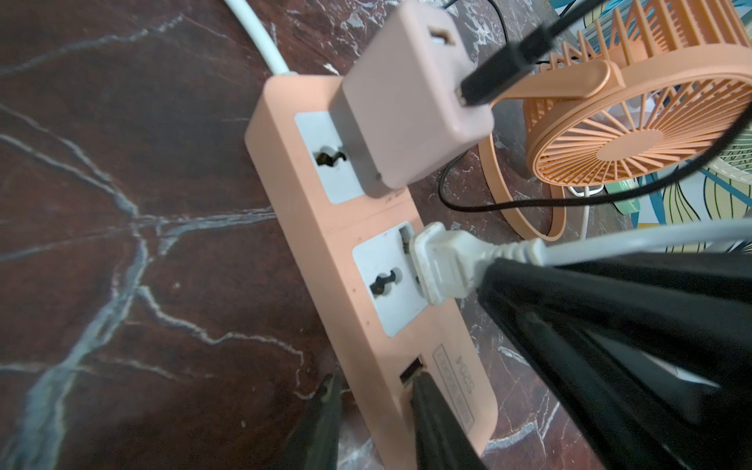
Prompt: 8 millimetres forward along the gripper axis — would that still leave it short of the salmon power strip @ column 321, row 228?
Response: Yes.

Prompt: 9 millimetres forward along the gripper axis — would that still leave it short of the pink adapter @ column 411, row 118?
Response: Yes.

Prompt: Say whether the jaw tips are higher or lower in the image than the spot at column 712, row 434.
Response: Higher.

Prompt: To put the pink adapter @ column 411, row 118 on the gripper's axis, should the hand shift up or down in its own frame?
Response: Up.

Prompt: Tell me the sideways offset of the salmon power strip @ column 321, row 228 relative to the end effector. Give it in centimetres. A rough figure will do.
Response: Left: 2 centimetres.

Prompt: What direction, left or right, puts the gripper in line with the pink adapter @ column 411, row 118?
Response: Right.

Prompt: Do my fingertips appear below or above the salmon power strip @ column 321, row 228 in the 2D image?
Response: Below.

